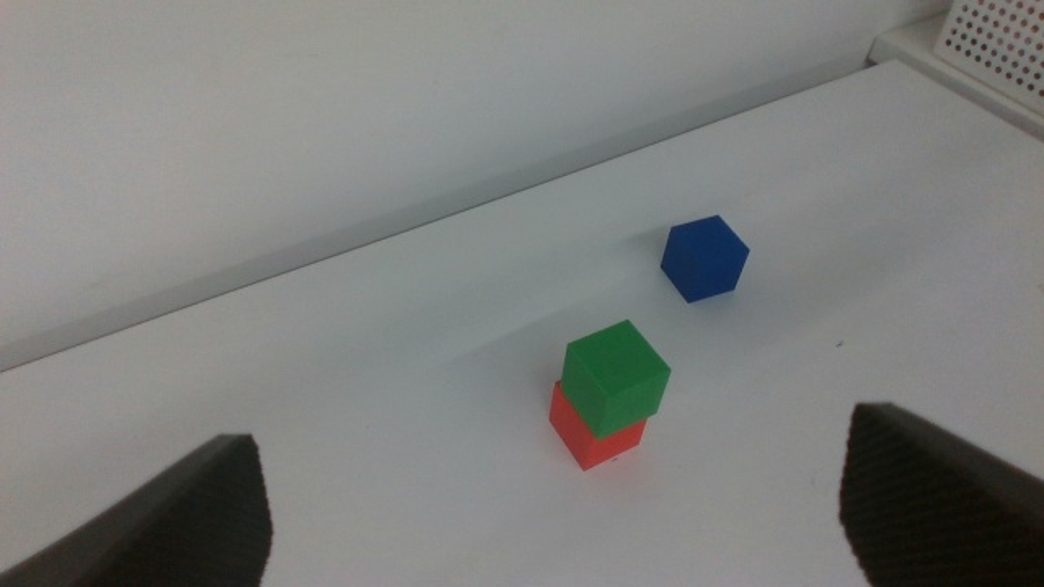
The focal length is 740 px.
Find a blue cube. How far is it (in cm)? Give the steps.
Pixel: (705, 253)
Edges: (662, 270), (743, 246)
Apparent size = sqrt((743 - 662)**2 + (270 - 246)**2) = 84 px
Real size ~ 7.4 cm
Distance = focal length * real size / apparent size = 740 * 7.4 / 84 = 65.2 cm
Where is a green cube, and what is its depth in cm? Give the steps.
Pixel: (614, 372)
Edges: (568, 398), (660, 357)
Apparent size = sqrt((660 - 568)**2 + (398 - 357)**2) = 101 px
Real size ~ 6.9 cm
Distance = focal length * real size / apparent size = 740 * 6.9 / 101 = 50.6 cm
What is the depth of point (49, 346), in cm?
61.4
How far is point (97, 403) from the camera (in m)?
0.54
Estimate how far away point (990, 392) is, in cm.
59.3
